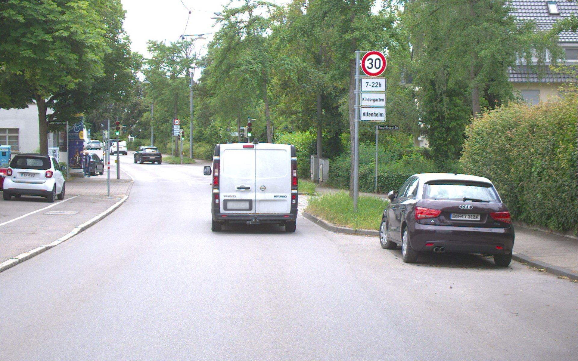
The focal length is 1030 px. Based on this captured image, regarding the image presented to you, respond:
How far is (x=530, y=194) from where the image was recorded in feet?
73.3

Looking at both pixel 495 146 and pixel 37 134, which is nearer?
pixel 495 146

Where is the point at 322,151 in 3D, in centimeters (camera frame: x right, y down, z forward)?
(195, -141, 5696)

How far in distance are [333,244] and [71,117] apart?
37.7 meters

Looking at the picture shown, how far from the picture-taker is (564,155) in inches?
774

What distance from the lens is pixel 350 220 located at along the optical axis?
22947 mm

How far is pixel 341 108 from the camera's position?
5476cm

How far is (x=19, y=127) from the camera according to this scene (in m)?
64.6

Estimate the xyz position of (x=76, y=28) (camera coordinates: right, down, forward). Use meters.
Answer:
(-7.60, -5.34, 37.27)

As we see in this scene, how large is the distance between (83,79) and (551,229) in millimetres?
27063

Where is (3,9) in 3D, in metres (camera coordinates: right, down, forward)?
(-10.81, -6.36, 39.37)

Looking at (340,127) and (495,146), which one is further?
(340,127)

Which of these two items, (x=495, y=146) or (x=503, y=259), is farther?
(x=495, y=146)

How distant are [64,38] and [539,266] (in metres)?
25.4

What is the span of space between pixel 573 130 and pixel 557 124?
1233mm

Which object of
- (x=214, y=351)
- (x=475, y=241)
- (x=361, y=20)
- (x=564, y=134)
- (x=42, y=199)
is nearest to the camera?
(x=214, y=351)

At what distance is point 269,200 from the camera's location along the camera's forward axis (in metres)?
21.3

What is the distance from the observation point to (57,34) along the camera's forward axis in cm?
3717

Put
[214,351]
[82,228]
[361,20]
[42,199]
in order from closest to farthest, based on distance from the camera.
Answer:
[214,351] → [82,228] → [361,20] → [42,199]

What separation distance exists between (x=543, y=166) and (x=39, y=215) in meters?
13.5

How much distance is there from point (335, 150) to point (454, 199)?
40.8 meters

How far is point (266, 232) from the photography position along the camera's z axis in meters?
22.4

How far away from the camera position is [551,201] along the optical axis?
67.8 feet
